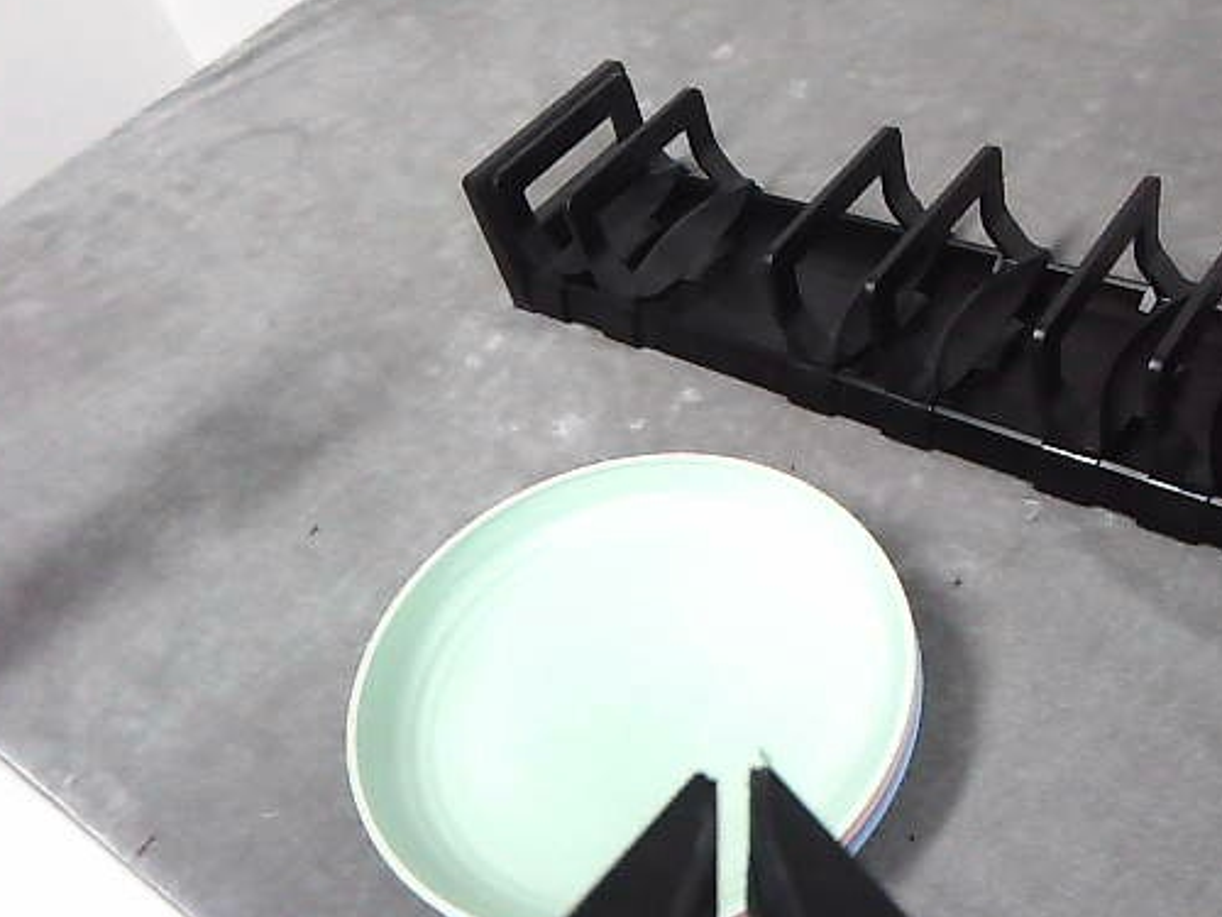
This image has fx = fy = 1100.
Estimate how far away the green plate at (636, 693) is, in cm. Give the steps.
Actual size ≈ 20.3 cm
Edges: (348, 716), (922, 689)
Size in the image = sqrt((922 - 348)^2 + (716 - 689)^2) = 575 px
Depth = focal length * actual size / size in the image = 1100 * 20.3 / 575 = 38.8 cm
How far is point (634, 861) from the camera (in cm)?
9.9
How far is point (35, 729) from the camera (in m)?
0.48
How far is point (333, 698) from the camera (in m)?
0.46
